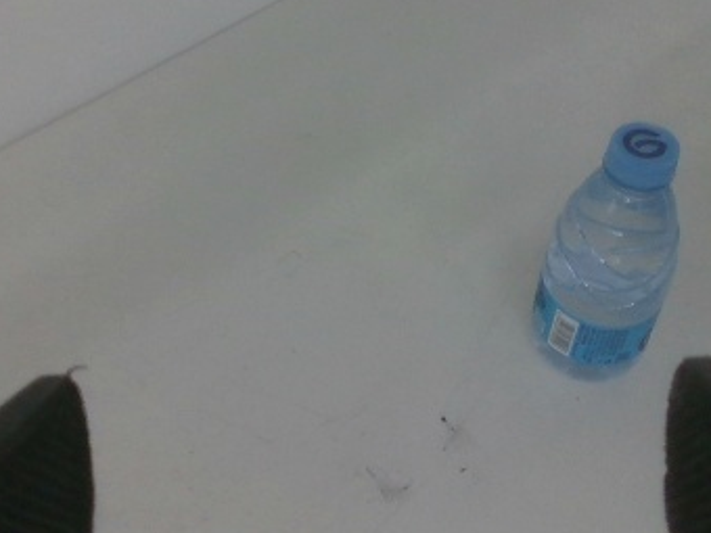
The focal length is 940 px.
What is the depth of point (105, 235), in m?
0.62
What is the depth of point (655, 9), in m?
0.77
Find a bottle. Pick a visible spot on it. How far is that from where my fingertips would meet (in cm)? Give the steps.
Where the fingertips would meet: pixel (385, 426), depth ≈ 11.9 cm
Bottle: pixel (607, 274), depth ≈ 45.7 cm
Forward = object depth - fingertip depth = 45.7 - 11.9 = 33.8 cm
Right of the fingertips ≈ 11.8 cm
Down from the fingertips ≈ 0.8 cm
Distance = √(forward² + right² + down²) = √(33.8² + 11.8² + 0.8²) = 35.8 cm
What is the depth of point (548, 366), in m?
0.55
